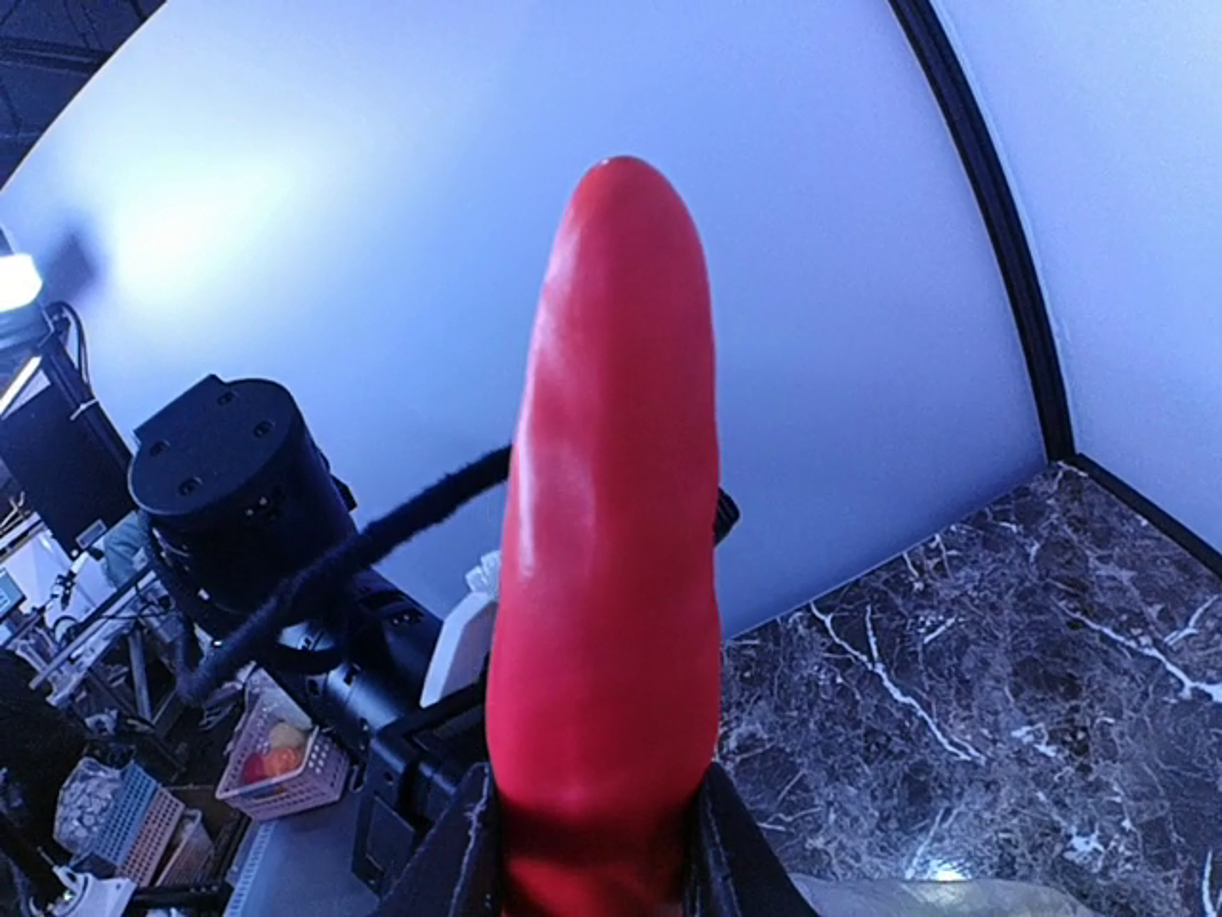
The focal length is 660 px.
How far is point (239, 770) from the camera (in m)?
0.806
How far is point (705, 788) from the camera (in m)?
0.082
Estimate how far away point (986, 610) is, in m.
0.535
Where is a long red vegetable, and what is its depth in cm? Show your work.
Pixel: (608, 631)
Edges: (505, 537), (709, 537)
Size in the image = 709 - 505 = 204 px
True size ≈ 2.5 cm
Depth = focal length · true size / size in the image = 660 · 2.5 / 204 = 8.1 cm
